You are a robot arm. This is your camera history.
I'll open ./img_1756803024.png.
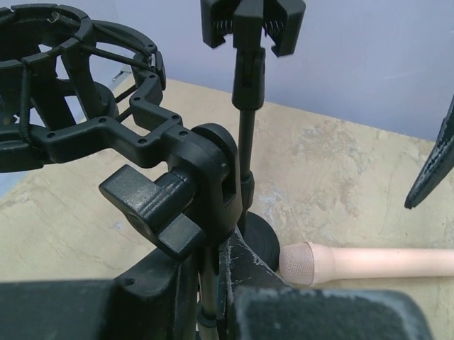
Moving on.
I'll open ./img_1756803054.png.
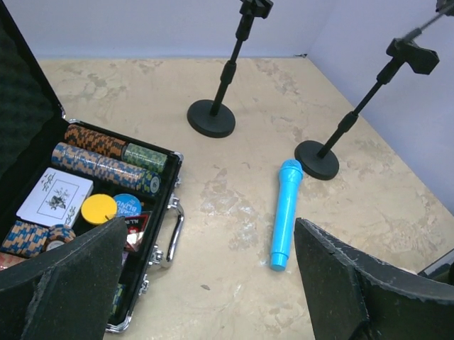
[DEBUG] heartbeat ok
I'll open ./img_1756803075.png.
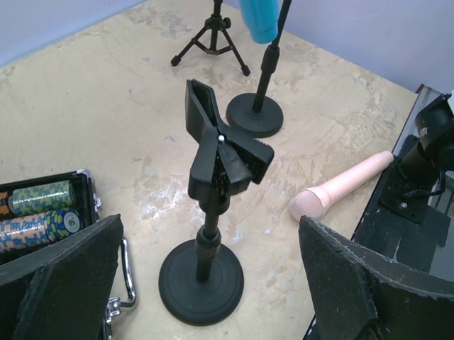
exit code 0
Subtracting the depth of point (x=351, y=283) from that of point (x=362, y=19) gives 61.0 cm.
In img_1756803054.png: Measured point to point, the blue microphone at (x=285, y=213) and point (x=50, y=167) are 39.4 cm apart.
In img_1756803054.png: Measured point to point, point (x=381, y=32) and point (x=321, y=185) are 50.9 cm apart.
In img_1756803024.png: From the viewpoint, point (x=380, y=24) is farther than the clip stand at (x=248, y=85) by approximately 26.1 cm.
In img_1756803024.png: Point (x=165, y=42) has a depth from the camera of 60.7 cm.
